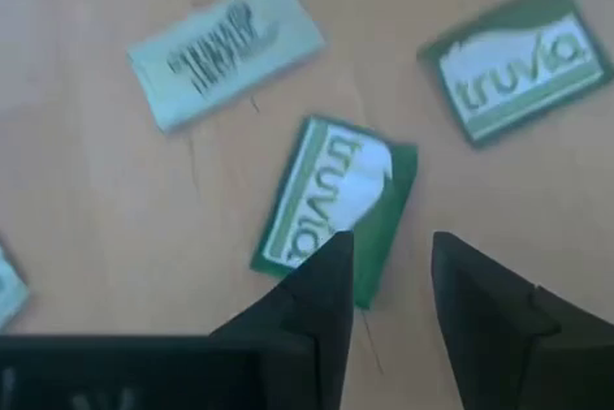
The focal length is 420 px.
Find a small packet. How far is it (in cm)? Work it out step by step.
Pixel: (351, 171)
Endpoints: (279, 188), (395, 229)
Span in the image = sqrt((395 - 279)**2 + (229 - 188)**2) = 123 px
Physical span ~ 3.9 cm
Distance from the camera = focal length * physical span / span in the image = 420 * 3.9 / 123 = 13.3 cm
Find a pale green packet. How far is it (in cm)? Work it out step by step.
Pixel: (245, 38)
Endpoints: (146, 92), (302, 9)
Span in the image = sqrt((302 - 146)**2 + (92 - 9)**2) = 177 px
Physical span ~ 6.1 cm
Distance from the camera = focal length * physical span / span in the image = 420 * 6.1 / 177 = 14.5 cm
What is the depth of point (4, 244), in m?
0.141
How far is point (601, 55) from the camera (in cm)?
13.1
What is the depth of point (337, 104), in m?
0.139
